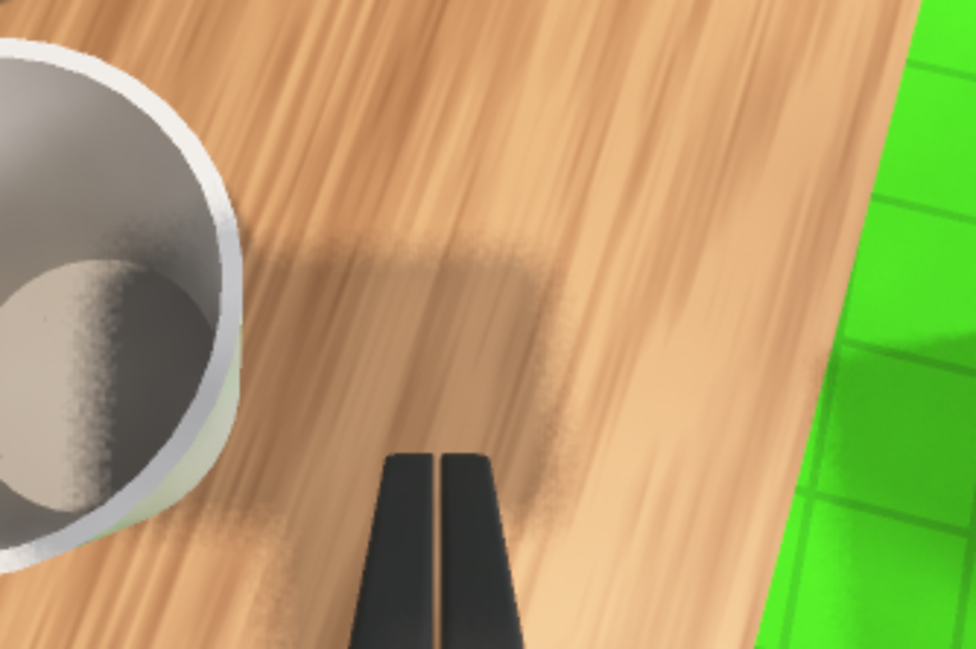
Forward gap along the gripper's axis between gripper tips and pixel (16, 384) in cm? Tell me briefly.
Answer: I'd say 8.2 cm.
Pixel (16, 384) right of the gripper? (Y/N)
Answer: N.
